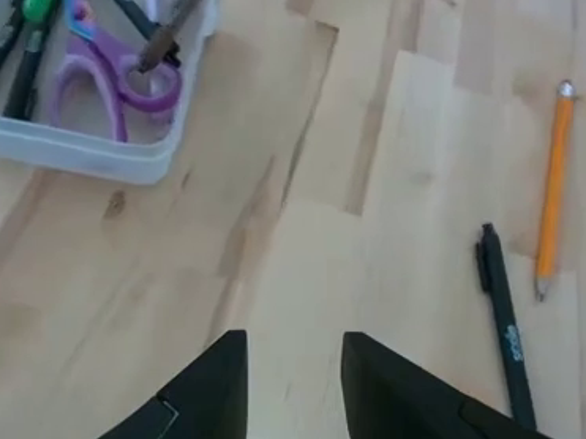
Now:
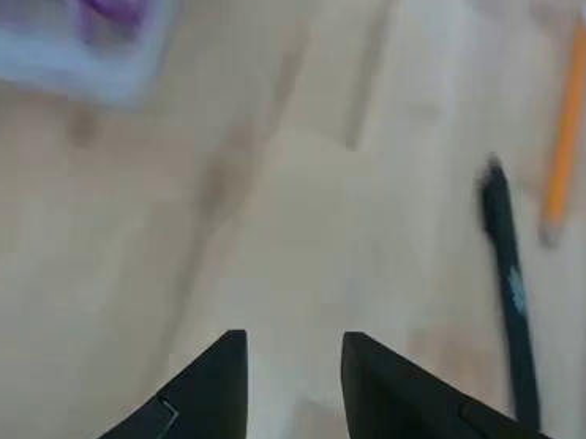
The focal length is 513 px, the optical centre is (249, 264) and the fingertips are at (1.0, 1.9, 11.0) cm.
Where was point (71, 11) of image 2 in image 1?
[108, 107]
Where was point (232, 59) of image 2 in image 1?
[247, 140]
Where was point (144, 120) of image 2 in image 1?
[171, 198]
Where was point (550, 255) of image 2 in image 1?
[543, 307]
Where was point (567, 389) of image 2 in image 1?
[568, 429]
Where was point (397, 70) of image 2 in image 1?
[394, 144]
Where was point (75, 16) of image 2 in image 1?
[111, 110]
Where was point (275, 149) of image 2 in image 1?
[287, 217]
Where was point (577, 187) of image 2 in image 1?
[566, 244]
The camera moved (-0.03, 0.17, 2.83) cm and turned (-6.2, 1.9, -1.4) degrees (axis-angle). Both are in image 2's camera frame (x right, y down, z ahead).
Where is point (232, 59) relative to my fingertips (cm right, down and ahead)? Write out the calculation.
In image 1: (247, 140)
Lens distortion: small, but there's too little parallax to triangulate reliably
Depth ≈ 26.7 cm
Right of the camera = (x - centre x) * depth / focal length = (232 - 249) * 26.7 / 513 = -0.9 cm
Down from the camera = (y - centre y) * depth / focal length = (59 - 264) * 26.7 / 513 = -10.7 cm
From the fingertips = (right, down, depth) - fingertips = (-0.9, -10.7, 26.7) - (1.0, 1.9, 11.0) = (-1.9, -12.6, 15.7) cm
Would closing now pinch that exact spot? no
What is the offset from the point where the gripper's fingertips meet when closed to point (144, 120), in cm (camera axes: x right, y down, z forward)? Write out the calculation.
In image 1: (171, 198)
Lens distortion: small
Corrected for the turn = (171, 198) rotated by (6.2, -1.9, 1.4) degrees = (154, 138)
Parallax in y = 138 - 120 = 18 px
Pixels from centre = 138 - 264 = -126 px
Depth = (focal length * move down - pixels from centre * move ahead) / parallax = (513 * 0.17 - (-126) * 2.83) / 18 = (87.21 - (-356.58)) / 18 = 443.79 / 18 = 24.7 cm
Right of the camera = (x - centre x) * depth / focal length = (144 - 249) * 24.7 / 513 = -5.1 cm
Down from the camera = (y - centre y) * depth / focal length = (120 - 264) * 24.7 / 513 = -6.9 cm
From the fingertips = (right, down, depth) - fingertips = (-5.1, -6.9, 24.7) - (1.0, 1.9, 11.0) = (-6.1, -8.8, 13.7) cm
Would closing now pinch that exact spot? no
